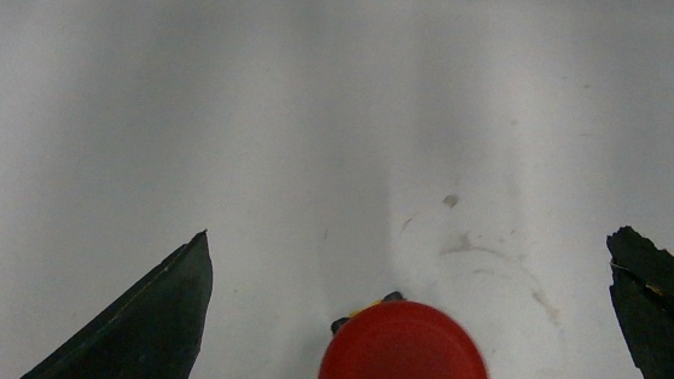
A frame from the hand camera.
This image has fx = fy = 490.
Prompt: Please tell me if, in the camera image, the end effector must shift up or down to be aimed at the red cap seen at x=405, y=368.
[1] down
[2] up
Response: 1

